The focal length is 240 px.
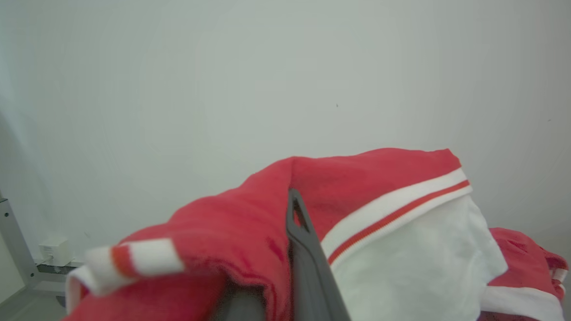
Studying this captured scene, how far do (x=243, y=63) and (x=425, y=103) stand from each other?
0.476 m

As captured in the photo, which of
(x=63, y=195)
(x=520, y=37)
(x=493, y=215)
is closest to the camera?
(x=520, y=37)

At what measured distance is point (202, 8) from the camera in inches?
24.18

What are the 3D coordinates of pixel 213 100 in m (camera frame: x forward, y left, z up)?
(0.668, 0.197, 0.163)

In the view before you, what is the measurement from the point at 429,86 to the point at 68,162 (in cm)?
109.8

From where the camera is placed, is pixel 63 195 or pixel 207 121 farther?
pixel 63 195

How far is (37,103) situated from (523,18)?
1348 millimetres

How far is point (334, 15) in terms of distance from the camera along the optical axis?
0.589 m

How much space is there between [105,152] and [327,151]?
26.90 inches

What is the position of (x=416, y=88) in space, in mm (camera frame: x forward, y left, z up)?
(605, -326, 180)

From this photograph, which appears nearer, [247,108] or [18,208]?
[247,108]

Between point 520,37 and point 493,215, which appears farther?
point 493,215

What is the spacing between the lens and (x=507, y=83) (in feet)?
1.890

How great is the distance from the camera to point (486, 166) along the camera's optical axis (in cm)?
62.8

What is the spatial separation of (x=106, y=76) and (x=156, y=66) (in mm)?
159

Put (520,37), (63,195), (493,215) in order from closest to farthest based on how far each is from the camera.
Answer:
(520,37)
(493,215)
(63,195)

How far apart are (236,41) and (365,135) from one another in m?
0.412

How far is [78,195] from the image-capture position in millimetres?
789

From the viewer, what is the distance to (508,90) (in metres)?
0.580

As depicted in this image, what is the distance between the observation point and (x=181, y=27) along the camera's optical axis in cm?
63.1

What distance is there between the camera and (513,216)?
65.0 cm

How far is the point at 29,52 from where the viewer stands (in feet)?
2.252

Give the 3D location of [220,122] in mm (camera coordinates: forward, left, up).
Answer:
(680, 184, 107)
